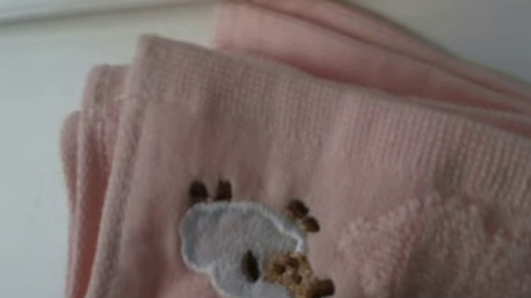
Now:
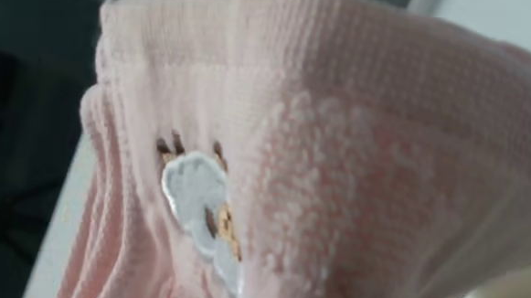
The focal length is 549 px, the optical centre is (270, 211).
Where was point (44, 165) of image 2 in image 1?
out of view
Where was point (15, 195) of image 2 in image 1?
out of view
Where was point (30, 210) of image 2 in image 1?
out of view
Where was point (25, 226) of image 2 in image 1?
out of view
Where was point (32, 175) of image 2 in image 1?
out of view
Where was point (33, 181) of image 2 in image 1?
out of view
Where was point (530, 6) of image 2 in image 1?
out of view
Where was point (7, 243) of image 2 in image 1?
out of view
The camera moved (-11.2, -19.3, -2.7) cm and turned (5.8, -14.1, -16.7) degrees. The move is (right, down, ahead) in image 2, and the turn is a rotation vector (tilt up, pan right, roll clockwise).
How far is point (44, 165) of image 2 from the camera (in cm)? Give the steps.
Same point in image 1: out of view, so can't triangulate
Depth by eye ≈ 189.6 cm
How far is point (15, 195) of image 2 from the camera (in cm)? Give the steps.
Same point in image 1: out of view, so can't triangulate
Depth by eye ≈ 190.3 cm
